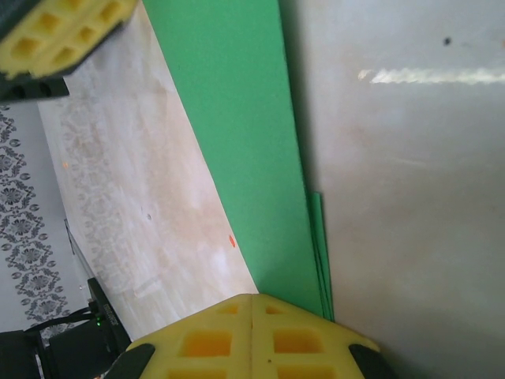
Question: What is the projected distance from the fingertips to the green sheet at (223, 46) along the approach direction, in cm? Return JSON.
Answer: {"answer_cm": 1.5}

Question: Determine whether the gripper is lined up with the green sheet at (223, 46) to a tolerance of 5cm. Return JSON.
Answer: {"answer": false}

